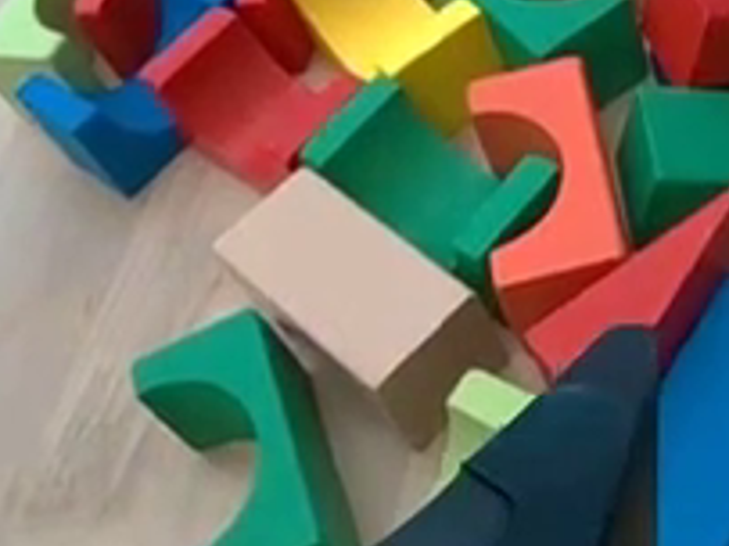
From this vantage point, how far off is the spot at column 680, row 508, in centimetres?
It's about 22.1 cm away.

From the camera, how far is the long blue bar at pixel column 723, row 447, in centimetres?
22.4 cm.

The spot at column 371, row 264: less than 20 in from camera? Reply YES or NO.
YES

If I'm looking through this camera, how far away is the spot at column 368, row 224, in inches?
Depth: 10.5 in.

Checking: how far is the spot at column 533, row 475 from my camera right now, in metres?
Roughly 0.075 m.

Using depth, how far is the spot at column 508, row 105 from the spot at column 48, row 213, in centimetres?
Around 14.3 cm, point to point.

